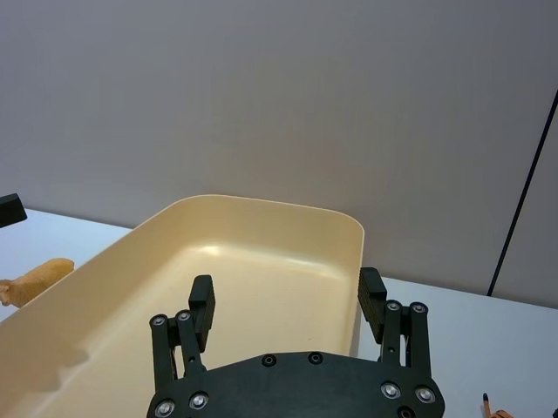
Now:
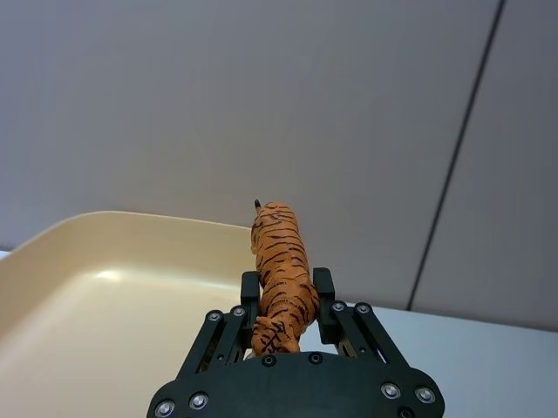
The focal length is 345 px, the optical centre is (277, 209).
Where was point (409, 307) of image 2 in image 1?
[490, 293]
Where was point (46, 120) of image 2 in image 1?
[167, 118]
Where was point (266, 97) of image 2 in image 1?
[354, 91]
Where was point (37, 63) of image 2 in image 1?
[164, 72]
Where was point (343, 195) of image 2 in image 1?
[425, 181]
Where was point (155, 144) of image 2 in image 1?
[254, 136]
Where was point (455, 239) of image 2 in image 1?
[542, 226]
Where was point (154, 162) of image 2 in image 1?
[252, 152]
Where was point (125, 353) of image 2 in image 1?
[227, 311]
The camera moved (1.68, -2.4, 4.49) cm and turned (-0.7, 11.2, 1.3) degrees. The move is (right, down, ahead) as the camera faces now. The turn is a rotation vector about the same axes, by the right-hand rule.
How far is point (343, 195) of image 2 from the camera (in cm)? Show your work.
Same point in image 1: (425, 181)
Lens distortion: small
Without the rotation = (425, 181) rotated by (0.7, -11.2, -1.3) degrees = (350, 176)
Parallax in y = 176 - 195 = -19 px
Pixels from centre = 176 - 209 = -33 px
Depth = (focal length * move down - pixels from centre * move ahead) / parallax = (345 * (-2.4) - (-33) * 4.49) / (-19) = (-828 - (-148.17)) / (-19) = -679.83 / (-19) = 35.8 cm
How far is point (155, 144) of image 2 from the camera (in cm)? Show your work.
Same point in image 1: (254, 136)
Lens distortion: small
Without the rotation = (254, 136) rotated by (0.7, -11.2, -1.3) degrees = (183, 130)
Parallax in x = 183 - 155 = 28 px
Pixels from centre = 183 - 277 = -94 px
Depth = (focal length * move right - pixels from centre * move ahead) / parallax = (345 * 1.68 - (-94) * 4.49) / 28 = (579.6 - (-422.06)) / 28 = 1001.66 / 28 = 35.8 cm
